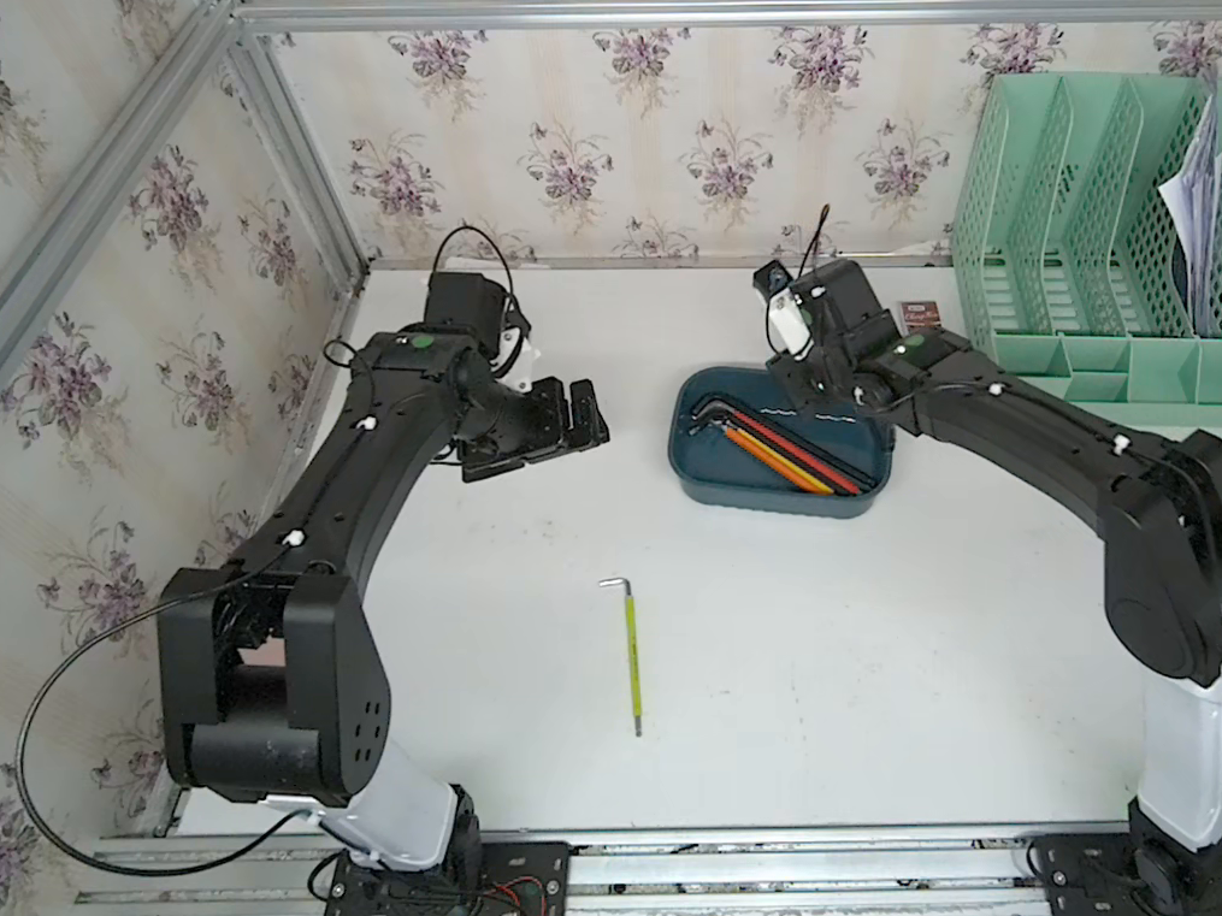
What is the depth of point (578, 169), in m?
1.161
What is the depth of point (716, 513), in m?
0.981
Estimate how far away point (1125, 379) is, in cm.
103.3
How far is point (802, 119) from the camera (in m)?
1.118
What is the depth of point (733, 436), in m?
1.037
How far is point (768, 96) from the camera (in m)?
1.090
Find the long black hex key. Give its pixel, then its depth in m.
(713, 396), 1.049 m
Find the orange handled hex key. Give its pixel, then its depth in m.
(778, 467), 1.007 m
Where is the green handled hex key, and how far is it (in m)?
(636, 667), 0.869 m
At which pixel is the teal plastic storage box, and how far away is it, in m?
(716, 472), 1.062 m
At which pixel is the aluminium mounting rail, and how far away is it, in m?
(925, 891), 0.758 m
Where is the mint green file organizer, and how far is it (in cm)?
(1119, 242), 124.8 cm
